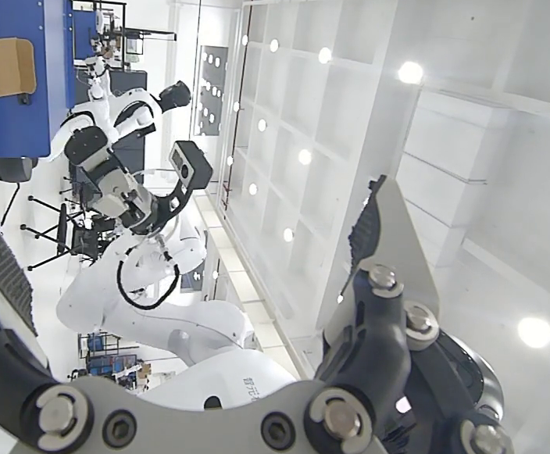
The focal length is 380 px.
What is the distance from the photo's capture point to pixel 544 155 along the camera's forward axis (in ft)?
11.867

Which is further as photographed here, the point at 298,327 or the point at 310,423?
the point at 298,327

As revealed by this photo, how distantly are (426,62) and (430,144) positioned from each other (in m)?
0.935

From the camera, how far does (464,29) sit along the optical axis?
3.867 meters

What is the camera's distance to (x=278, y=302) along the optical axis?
23.214 ft

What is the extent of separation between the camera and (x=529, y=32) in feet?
11.215

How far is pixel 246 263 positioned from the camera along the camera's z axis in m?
7.622

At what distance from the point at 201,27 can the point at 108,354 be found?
20.247 ft

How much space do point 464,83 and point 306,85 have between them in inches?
98.87

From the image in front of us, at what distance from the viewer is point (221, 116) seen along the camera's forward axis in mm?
7490

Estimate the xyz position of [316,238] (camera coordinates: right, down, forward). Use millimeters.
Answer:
(627, 168, 6107)

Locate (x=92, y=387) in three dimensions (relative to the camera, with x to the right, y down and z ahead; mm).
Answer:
(-31, 28, 64)

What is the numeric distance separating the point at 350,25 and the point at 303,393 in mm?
5723

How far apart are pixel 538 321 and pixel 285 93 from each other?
15.099ft

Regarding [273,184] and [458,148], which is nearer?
[458,148]

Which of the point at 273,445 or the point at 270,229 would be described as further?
the point at 270,229

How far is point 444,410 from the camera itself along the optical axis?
8.0 centimetres

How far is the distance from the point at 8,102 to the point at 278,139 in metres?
6.127

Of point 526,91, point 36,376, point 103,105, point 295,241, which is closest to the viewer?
point 36,376

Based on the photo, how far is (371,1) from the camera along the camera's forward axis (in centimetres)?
461.1

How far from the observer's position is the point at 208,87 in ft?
23.445

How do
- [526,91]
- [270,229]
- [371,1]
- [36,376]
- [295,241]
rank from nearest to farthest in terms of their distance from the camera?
[36,376]
[526,91]
[371,1]
[295,241]
[270,229]

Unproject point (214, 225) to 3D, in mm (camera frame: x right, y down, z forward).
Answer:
(-1282, -20, 8045)
